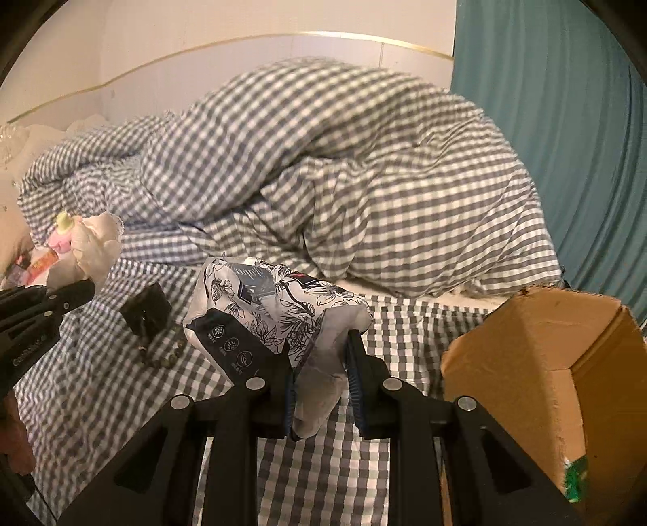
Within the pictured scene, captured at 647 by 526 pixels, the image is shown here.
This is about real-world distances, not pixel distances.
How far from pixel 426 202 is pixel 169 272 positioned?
1.375ft

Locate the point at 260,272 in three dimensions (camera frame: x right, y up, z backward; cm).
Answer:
(-3.4, -0.1, -13.3)

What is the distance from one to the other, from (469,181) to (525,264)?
17.1cm

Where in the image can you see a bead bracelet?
(165, 356)

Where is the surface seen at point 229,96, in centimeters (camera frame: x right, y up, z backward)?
(-12.5, 23.1, -25.4)

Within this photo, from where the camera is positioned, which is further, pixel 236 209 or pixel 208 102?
pixel 236 209

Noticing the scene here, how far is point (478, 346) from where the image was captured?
0.191m

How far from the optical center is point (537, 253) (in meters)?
0.300

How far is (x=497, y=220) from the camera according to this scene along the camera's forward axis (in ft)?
1.002

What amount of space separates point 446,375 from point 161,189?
452 mm

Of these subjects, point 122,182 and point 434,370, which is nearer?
point 434,370

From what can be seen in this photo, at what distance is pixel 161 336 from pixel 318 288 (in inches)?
11.23

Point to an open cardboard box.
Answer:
[538,356]

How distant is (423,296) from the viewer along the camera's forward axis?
0.351 metres

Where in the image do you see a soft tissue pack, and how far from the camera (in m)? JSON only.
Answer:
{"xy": [271, 311], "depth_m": 0.130}

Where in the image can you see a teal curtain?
(566, 141)

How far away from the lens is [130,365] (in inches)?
9.38

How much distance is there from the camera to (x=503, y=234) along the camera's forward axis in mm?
306

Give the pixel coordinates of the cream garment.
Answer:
(96,247)

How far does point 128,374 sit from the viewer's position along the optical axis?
0.228m

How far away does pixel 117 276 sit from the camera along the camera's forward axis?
37.0cm

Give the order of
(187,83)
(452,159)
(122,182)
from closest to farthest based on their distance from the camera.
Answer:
(452,159) → (122,182) → (187,83)
